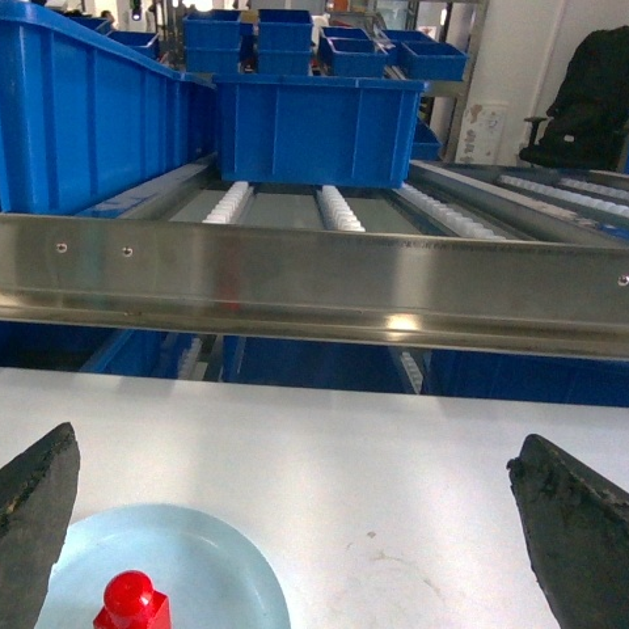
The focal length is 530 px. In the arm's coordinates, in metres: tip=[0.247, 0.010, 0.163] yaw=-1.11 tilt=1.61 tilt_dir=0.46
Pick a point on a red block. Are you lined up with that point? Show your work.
Red block: at (133, 604)
Where the gripper would land if lowered straight down: below the picture
Offset right in the picture ≈ -0.067 m
Offset up in the picture ≈ 0.092 m
Picture right, in the arm's axes = (cos(yaw), sin(yaw)) = (cos(-1.11), sin(-1.11)) = (0.445, -0.896)
Picture up, in the arm's axes = (-sin(yaw), cos(yaw)) = (0.896, 0.445)
Move = offset right · picture right + offset up · picture up = -0.067 · (0.445, -0.896) + 0.092 · (0.896, 0.445) = (0.053, 0.101) m
Target = tip + move = (0.247, 0.010) + (0.053, 0.101) = (0.300, 0.111) m
Length of the move = √(0.053² + 0.101²) = 0.114 m
Lined up (within 0.02 m)? 0.114 ≥ 0.02, so no
